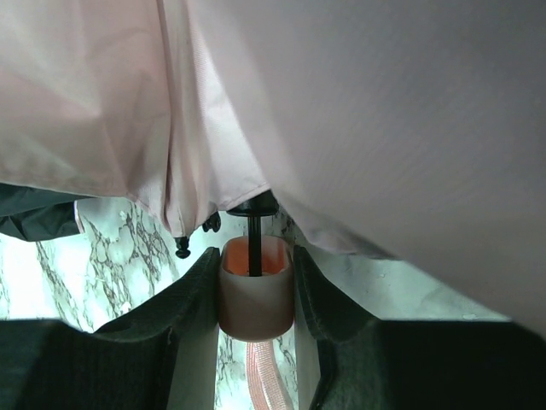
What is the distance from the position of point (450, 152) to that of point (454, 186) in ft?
0.042

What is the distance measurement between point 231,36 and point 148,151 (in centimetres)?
5.8

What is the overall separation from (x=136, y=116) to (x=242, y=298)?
8.8cm

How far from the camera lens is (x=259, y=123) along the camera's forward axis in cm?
14.8

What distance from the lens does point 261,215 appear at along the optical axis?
0.141 meters

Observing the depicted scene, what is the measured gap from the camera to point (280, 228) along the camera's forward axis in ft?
0.553

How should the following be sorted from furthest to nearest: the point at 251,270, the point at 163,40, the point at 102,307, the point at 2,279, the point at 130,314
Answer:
the point at 2,279 > the point at 102,307 > the point at 163,40 > the point at 251,270 > the point at 130,314

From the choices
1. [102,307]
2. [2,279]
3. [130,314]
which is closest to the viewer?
[130,314]

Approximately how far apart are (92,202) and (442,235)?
186 millimetres

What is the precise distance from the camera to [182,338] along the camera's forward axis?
70 millimetres

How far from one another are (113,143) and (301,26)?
0.288 ft

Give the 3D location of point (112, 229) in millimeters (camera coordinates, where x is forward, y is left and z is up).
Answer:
(211, 92, -14)

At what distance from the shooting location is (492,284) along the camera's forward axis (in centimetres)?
14.1

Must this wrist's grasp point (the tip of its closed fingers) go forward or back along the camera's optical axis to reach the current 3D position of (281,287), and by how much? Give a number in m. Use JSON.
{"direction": "back", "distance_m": 0.024}

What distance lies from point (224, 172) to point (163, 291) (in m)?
0.063

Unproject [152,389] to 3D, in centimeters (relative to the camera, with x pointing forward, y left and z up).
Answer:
(5.8, 1.9, -2.9)

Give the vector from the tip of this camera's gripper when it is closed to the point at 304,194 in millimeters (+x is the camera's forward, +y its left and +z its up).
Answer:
(3, -19, 25)

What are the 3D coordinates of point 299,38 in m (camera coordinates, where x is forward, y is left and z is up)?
(0.138, -0.010, 0.062)

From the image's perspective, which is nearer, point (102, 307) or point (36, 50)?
point (36, 50)

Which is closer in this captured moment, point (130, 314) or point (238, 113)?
point (130, 314)

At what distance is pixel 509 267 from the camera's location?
138 mm

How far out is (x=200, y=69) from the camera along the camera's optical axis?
0.481ft

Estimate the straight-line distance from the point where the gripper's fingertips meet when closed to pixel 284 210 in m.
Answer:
0.027

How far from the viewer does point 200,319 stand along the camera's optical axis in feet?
0.269

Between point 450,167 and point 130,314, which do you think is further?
point 450,167

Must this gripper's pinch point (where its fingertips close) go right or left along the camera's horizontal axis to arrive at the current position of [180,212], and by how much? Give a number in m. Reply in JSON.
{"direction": "left", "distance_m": 0.033}

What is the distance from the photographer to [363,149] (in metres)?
0.143
